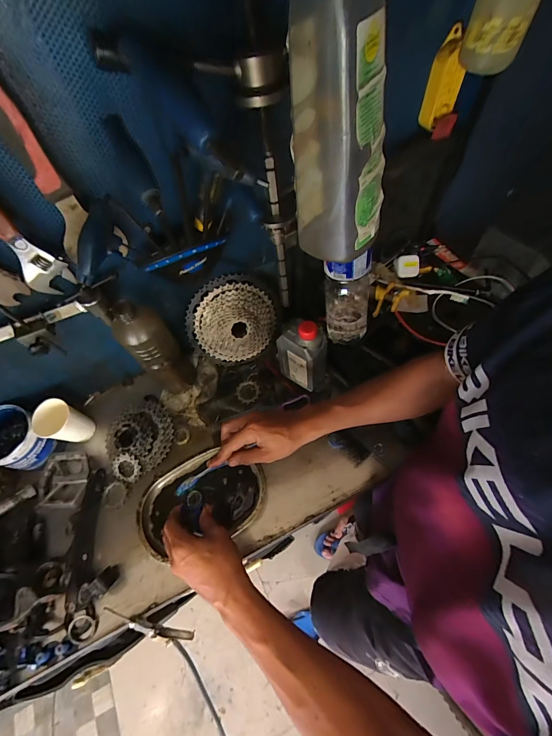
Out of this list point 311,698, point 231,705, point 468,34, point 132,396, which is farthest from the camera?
point 231,705

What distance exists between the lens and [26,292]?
452mm

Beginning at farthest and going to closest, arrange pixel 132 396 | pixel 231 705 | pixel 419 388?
pixel 231 705, pixel 132 396, pixel 419 388

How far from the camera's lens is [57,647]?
0.483 m

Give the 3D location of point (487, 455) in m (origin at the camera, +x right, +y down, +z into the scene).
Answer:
(0.167, 0.069, 0.256)

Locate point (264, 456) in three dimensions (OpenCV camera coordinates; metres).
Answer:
(-0.017, 0.133, 0.485)

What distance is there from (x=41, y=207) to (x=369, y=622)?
0.770m

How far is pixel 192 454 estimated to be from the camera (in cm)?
63.0

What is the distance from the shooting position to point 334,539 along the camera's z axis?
123.5cm

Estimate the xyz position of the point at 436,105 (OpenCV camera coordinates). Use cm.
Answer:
(24.9, -40.6, 50.2)

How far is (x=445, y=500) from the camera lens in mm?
317

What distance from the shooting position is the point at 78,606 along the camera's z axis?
1.629 ft

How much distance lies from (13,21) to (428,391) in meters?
0.590

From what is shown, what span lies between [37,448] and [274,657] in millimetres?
523

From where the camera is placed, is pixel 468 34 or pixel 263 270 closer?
pixel 468 34

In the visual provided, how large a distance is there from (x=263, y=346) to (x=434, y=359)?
34.5 centimetres

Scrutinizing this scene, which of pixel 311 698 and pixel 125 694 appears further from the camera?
pixel 125 694

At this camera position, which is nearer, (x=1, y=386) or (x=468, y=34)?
(x=468, y=34)

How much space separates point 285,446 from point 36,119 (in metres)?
0.477

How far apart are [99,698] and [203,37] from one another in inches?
68.68

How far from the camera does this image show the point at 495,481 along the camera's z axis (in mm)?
244

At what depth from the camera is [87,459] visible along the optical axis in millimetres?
626

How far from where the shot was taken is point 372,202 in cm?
23.2
